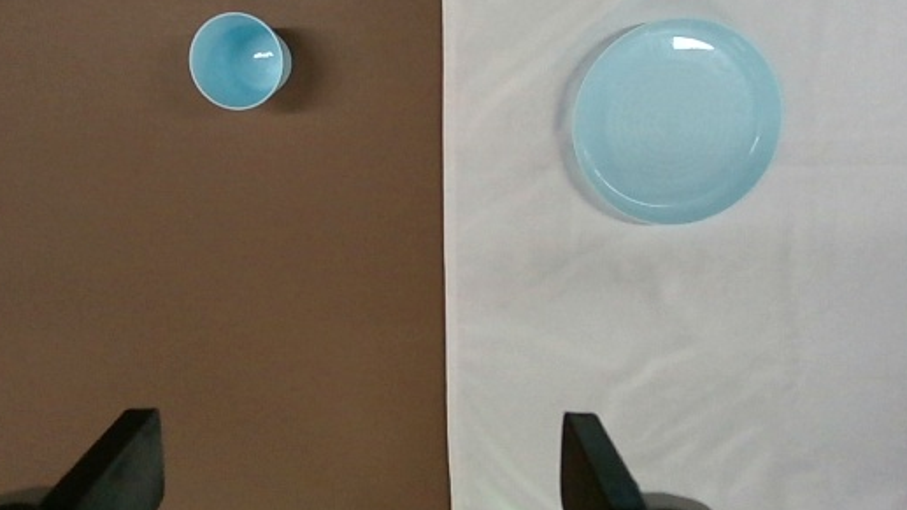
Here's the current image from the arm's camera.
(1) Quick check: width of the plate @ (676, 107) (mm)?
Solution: 185 millimeters.
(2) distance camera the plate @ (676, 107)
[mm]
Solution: 608 millimeters.
